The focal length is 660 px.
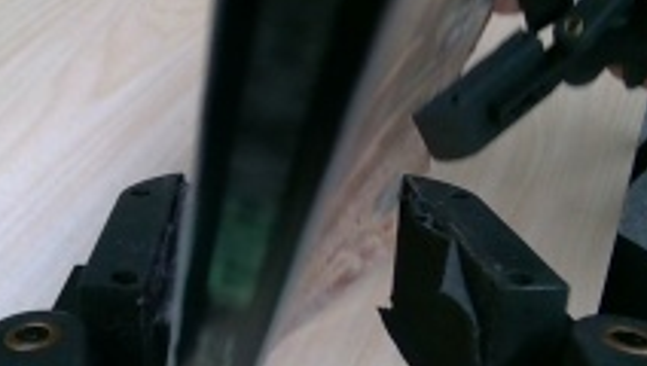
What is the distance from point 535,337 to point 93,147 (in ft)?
0.814

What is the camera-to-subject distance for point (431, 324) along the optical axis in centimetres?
9.0

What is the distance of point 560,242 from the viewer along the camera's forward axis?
315 mm

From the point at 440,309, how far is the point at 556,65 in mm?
133

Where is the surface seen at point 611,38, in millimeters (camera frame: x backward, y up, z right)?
(-197, 40, 80)

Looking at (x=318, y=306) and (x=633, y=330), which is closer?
(x=633, y=330)

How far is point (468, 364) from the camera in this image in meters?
0.080

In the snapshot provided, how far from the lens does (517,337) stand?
7.7 cm

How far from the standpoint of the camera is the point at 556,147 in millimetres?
353

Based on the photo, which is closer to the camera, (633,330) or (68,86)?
(633,330)

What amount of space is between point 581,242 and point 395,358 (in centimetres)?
11.5

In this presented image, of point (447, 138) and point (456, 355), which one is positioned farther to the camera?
point (447, 138)

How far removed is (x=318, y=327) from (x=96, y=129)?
0.444ft

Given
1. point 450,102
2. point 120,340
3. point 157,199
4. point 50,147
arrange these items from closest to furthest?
point 120,340
point 157,199
point 450,102
point 50,147

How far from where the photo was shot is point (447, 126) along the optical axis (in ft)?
0.643

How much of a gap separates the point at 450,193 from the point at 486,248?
18 mm

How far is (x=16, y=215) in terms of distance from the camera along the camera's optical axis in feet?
0.845

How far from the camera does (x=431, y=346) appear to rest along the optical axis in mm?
91

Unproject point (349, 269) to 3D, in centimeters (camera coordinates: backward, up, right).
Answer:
(-27.8, -3.6, 1.0)

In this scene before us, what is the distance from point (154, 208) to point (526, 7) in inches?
7.89

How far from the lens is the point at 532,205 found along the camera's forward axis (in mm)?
324

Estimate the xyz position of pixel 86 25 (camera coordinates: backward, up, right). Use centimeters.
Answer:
(-33.6, 8.3, -12.4)

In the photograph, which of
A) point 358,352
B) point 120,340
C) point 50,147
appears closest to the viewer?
point 120,340
